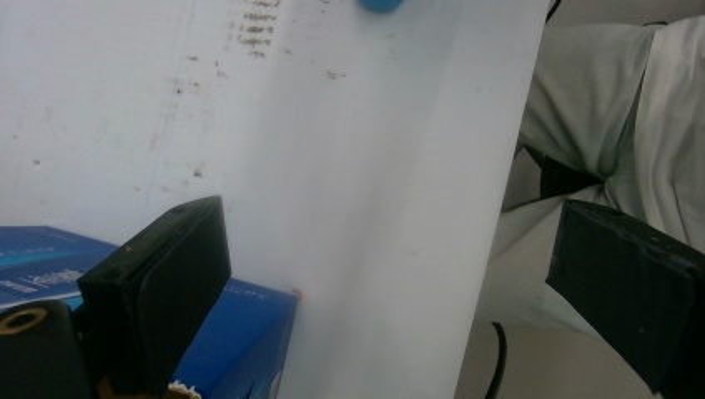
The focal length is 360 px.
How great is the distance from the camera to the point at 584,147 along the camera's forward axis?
44.4cm

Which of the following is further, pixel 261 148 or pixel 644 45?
pixel 644 45

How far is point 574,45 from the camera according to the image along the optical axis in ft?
1.431

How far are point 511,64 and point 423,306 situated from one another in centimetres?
21.3

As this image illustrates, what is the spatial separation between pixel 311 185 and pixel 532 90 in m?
0.329

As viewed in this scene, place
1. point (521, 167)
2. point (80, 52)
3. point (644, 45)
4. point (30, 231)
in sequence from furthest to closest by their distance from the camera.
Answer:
point (521, 167) → point (644, 45) → point (80, 52) → point (30, 231)

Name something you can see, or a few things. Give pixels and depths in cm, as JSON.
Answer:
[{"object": "box", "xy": [236, 341], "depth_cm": 20.1}]

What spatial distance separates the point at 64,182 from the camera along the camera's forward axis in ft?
1.059

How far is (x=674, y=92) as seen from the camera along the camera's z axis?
1.217 feet

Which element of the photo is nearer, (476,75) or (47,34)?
(476,75)

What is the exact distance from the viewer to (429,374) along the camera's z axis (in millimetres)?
294

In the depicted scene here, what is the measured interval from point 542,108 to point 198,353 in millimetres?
466

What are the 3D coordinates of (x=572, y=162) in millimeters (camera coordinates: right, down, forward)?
(295, -51, 481)

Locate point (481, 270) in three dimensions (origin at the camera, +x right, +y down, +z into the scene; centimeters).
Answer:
(10.5, 5.7, 29.4)

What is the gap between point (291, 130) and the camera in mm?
308

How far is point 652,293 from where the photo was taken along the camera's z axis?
63 mm

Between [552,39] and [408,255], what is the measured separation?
1.176 feet

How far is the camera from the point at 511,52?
29.7 cm
